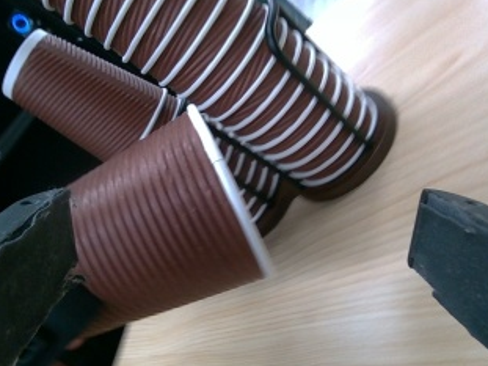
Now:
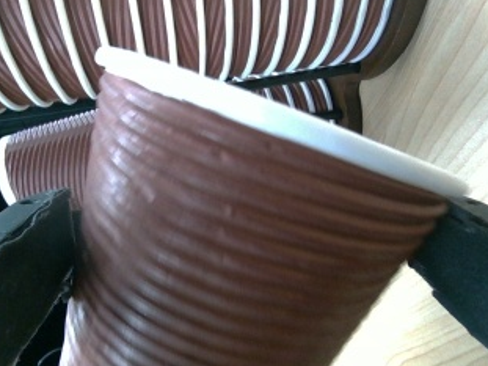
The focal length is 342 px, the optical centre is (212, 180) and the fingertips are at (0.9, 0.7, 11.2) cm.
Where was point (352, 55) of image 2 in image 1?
[307, 178]
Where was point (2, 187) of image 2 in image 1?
[10, 69]
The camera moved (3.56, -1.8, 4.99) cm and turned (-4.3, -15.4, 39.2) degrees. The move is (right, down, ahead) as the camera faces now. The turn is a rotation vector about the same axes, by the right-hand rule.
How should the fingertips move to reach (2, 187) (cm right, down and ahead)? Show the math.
In image 1: (10, 69)
Lens distortion: small
With the camera's turn undone = (10, 69) rotated by (4.3, 15.4, -39.2) degrees = (84, 166)
Parallax in x = 84 - 2 = 82 px
Pixels from centre = 84 - 212 = -128 px
Depth = (focal length * move right - pixels from centre * move ahead) / parallax = (342 * 3.56 - (-128) * 4.99) / 82 = (1217.52 - (-638.72)) / 82 = 1856.24 / 82 = 22.6 cm
Right of the camera: about -14.0 cm
Down from the camera: about 0.5 cm
From the fingertips = (right, down, depth) - fingertips = (-14.0, 0.5, 22.6) - (0.9, 0.7, 11.2) = (-14.9, -0.2, 11.4) cm
If I closed now, would that point be between the fingertips? no
